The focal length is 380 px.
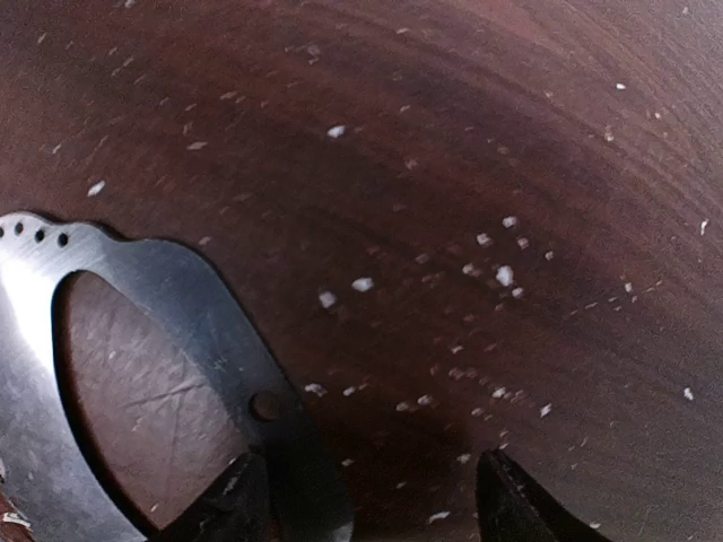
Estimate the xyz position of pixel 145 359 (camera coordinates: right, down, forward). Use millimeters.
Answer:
(-59, 25, 89)

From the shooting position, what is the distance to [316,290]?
9.5cm

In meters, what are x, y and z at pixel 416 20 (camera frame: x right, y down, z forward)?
(0.015, -0.075, 0.100)

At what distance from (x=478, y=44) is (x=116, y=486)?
17.5 cm

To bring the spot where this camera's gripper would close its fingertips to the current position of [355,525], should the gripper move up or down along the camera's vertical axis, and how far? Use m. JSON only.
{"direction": "down", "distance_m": 0.020}

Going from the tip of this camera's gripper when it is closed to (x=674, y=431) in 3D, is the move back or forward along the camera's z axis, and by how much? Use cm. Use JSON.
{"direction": "forward", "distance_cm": 1.8}

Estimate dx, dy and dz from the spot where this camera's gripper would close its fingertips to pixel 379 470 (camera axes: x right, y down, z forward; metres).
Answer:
(0.002, 0.001, 0.004)

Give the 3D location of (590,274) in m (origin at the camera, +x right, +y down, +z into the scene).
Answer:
(0.069, 0.002, 0.105)

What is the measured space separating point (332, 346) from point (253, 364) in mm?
21

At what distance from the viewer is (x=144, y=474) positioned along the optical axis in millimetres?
87

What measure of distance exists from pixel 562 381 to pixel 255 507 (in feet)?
0.312

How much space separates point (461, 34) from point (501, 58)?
14 millimetres

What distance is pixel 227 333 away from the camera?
0.092m

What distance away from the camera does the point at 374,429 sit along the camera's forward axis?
96 millimetres

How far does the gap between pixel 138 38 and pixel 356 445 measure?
0.447 ft

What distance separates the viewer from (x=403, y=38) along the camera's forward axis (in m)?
0.099

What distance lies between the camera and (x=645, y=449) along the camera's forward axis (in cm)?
10.8

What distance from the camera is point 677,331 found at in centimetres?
11.0

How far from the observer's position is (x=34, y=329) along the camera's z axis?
0.084m

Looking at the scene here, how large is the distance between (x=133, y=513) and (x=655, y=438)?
185 mm

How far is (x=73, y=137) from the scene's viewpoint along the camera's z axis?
0.285 ft

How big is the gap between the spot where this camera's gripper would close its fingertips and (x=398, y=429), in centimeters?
1.4
